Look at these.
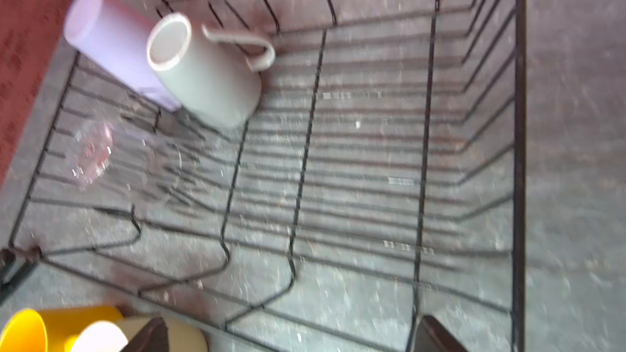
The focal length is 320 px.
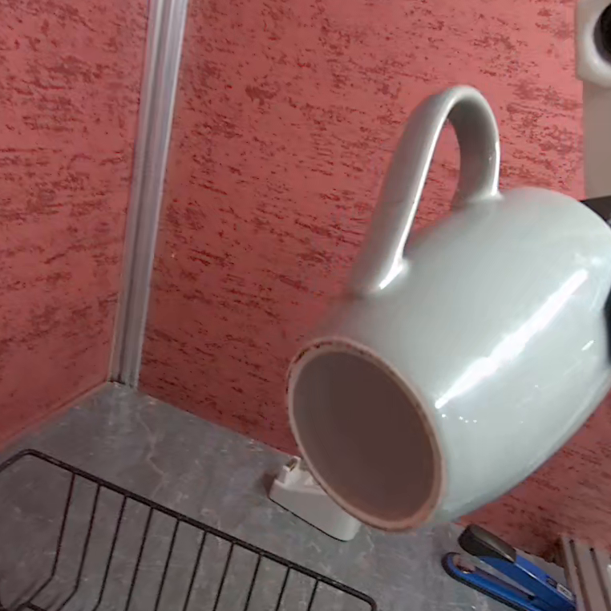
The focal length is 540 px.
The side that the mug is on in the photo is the right.
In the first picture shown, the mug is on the left.
